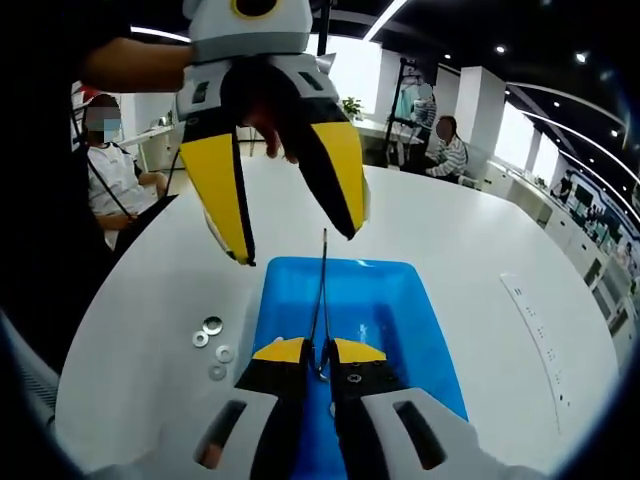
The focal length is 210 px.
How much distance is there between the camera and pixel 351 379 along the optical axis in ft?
0.224

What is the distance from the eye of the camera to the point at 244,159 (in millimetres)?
544

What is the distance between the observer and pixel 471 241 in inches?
12.53

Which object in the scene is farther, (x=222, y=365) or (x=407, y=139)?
(x=407, y=139)

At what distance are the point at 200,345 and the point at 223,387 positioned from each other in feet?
0.139

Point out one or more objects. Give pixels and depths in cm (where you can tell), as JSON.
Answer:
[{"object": "white power strip", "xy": [530, 311]}, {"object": "blue container", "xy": [400, 320], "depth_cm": 16.8}]

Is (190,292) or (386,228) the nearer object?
(190,292)

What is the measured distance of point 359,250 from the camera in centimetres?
26.6

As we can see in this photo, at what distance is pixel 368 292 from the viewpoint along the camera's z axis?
0.614ft

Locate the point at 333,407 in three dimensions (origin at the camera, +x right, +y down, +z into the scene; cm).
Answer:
(0.9, 11.4, 11.5)

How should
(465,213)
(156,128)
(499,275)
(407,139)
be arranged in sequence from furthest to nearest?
(156,128) → (407,139) → (465,213) → (499,275)

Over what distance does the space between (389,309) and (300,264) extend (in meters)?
0.095

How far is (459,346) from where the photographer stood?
0.524 feet

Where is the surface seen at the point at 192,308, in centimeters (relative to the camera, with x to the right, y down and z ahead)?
(-12.3, 6.1, 16.9)

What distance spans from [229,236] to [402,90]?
73.90 inches

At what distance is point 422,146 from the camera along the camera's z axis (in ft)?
6.197

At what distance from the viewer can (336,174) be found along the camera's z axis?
76mm

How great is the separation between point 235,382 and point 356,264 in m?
0.135
